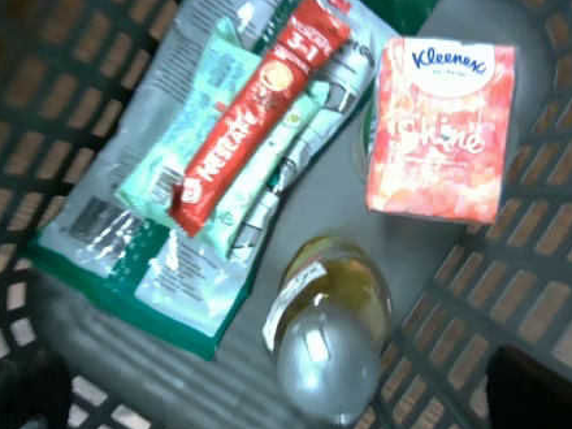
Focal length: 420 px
Looking at this photo, what's the depth of point <466, 30>?

27.1 centimeters.

Say whether point <484, 94> sits closer to the lens than point <147, 311> does.

Yes.

does point <427, 388> exceed 8.7 centimeters in distance from the camera

Yes.

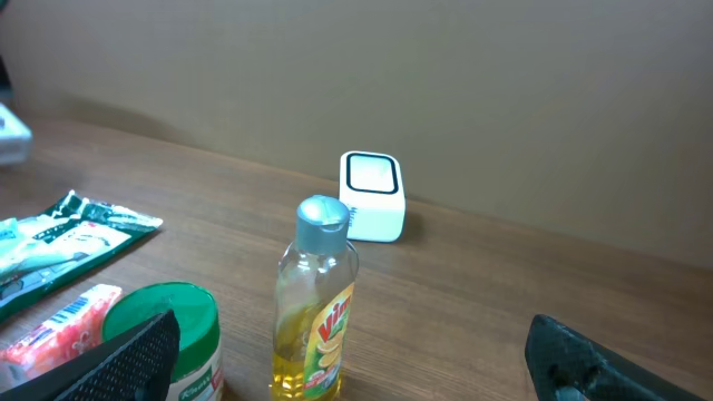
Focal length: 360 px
Looking at this photo, what's the depth of point <186, 365>?

20.9 centimeters.

Say whether point <189, 219> sits closer to the lens than point <202, 42> does.

Yes.

does point <467, 57> exceed 30 centimeters in distance from the camera

Yes.

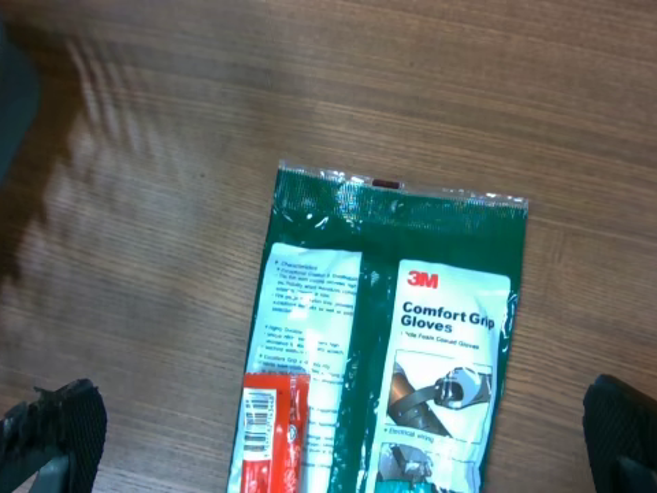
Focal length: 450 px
Looking at this photo, what's the depth of point <319, 182>?

25.7 centimeters.

does point <300, 152> exceed 47 centimeters in distance from the camera

No.

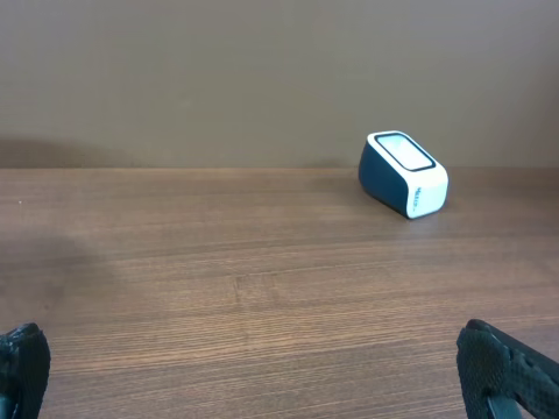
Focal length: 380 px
Looking at this photo, what's the depth of point <424, 92>?

64.3 centimeters.

does point <280, 352> exceed 50 centimeters in distance from the camera

No.

